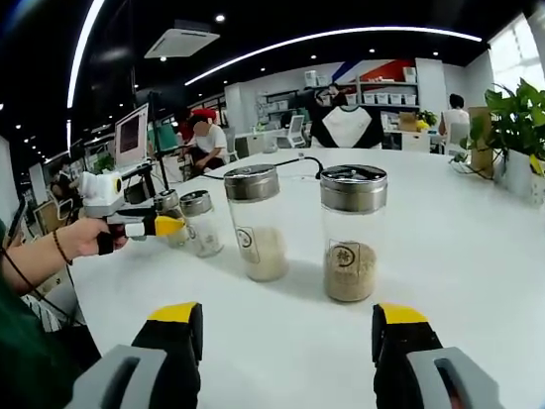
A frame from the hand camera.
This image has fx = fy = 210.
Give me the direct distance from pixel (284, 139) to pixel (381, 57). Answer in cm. 335.6 centimeters
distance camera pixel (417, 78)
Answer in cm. 316.2 centimeters
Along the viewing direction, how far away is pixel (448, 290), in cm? 14.7 centimeters
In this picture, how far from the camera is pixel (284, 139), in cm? 346.5 centimeters
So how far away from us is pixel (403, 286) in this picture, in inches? 6.9 inches
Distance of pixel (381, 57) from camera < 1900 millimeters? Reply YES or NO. NO
